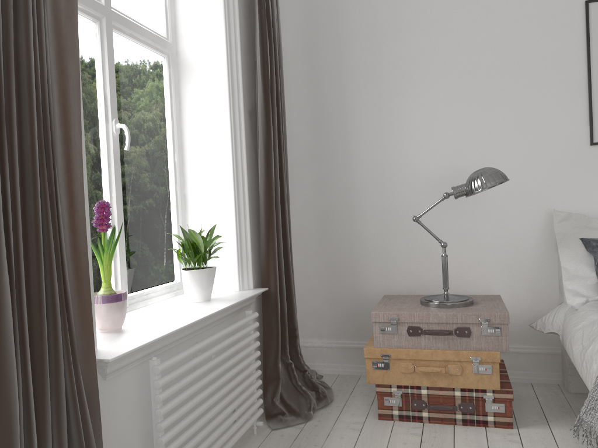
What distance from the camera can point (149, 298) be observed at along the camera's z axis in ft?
7.95

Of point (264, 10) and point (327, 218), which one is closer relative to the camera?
point (264, 10)

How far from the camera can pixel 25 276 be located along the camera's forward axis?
1268 mm

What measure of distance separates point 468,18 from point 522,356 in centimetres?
204

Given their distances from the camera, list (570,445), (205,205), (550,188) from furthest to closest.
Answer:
(550,188), (205,205), (570,445)

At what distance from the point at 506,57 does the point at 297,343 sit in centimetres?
206

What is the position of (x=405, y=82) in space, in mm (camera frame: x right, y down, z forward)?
(660, -877, 3208)

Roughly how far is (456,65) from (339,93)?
2.40 feet

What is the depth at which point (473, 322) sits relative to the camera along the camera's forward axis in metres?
2.46

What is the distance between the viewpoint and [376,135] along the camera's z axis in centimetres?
327

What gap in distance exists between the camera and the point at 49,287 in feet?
4.27

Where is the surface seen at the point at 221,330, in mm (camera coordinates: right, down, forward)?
(-324, 446, 2169)

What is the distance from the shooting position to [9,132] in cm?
122

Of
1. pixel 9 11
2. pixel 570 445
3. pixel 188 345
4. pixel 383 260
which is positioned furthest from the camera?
pixel 383 260

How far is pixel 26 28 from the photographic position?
1.27 m

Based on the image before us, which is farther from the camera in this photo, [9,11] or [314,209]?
[314,209]

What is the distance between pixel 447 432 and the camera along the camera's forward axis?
8.00 ft

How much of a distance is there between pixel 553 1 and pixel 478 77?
570mm

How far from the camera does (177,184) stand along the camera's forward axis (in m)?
2.71

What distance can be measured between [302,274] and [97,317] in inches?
70.2

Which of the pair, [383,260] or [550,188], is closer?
[550,188]

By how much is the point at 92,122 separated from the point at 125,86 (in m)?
0.32

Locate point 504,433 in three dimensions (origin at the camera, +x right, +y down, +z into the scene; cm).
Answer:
(96, 97, 240)
